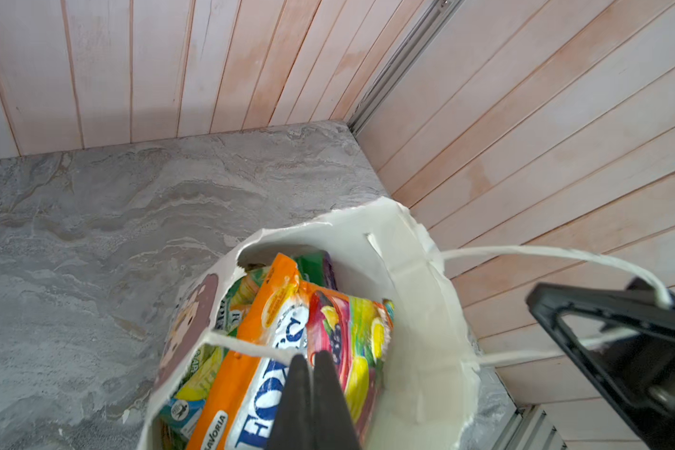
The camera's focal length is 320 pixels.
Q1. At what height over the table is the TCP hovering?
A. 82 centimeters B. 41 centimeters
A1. B

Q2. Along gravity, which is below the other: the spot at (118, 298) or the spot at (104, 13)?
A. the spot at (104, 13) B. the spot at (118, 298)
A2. B

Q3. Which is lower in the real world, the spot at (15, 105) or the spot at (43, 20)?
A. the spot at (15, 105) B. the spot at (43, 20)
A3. A

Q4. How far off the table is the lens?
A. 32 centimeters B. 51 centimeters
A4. B

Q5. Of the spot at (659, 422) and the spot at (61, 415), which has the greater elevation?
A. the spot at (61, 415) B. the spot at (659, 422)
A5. B

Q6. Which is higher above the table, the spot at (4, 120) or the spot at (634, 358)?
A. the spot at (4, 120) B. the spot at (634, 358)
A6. B

